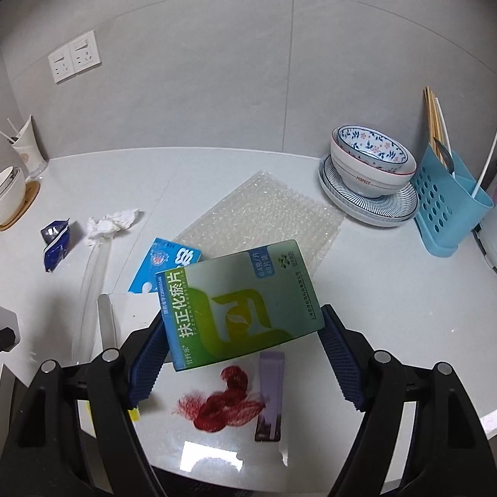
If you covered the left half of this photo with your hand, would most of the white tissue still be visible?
no
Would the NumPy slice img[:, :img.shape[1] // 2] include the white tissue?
yes
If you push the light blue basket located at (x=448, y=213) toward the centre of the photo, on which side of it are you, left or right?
right
